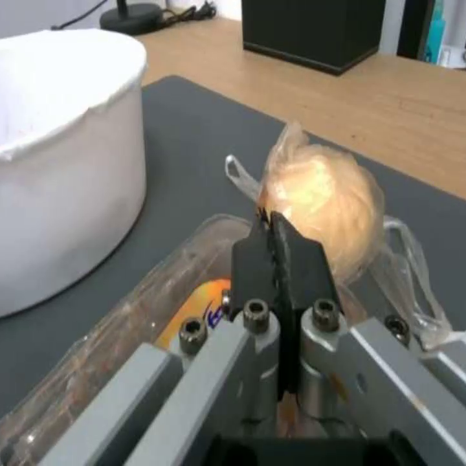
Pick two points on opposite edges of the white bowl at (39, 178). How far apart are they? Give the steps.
Actual size ≈ 21.3 cm
Edges: (39, 33), (39, 301)
Apparent size = 301 - 33 = 268 px
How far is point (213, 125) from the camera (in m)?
0.369
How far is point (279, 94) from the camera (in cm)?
42.1
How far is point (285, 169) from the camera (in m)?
0.198
